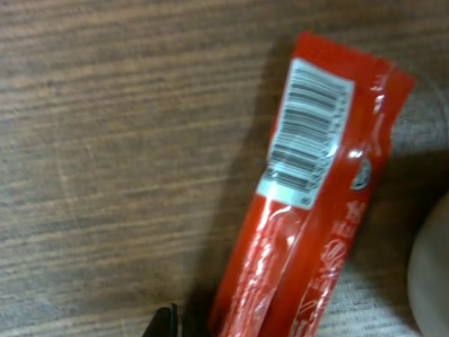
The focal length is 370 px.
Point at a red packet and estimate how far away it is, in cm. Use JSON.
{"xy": [307, 214], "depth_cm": 9.3}
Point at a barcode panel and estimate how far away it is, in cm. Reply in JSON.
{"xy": [308, 131], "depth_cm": 9.0}
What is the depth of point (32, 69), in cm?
8.6
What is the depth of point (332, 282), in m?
0.10
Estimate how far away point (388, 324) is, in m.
0.11
